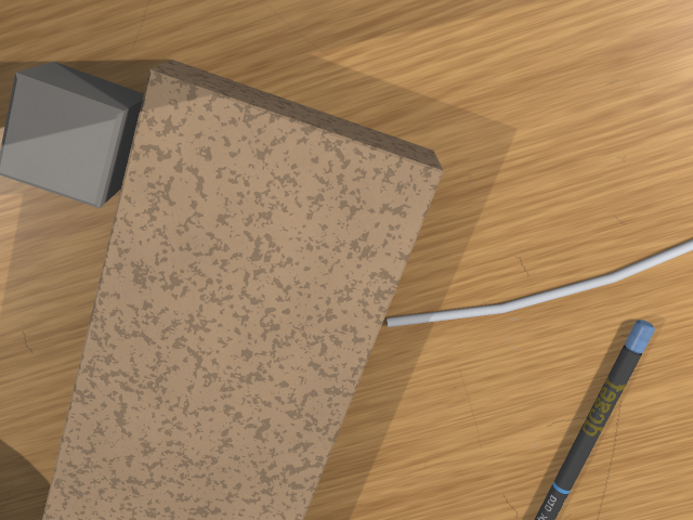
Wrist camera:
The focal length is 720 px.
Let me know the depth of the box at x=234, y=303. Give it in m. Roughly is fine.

Depth: 0.25 m.

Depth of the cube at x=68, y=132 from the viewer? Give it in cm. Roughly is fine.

It's 23 cm away.

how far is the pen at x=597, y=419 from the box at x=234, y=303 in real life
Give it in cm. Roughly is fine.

16 cm

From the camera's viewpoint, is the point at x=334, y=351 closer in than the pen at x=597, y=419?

yes

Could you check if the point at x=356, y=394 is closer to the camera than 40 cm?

yes

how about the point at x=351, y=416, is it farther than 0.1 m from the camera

yes

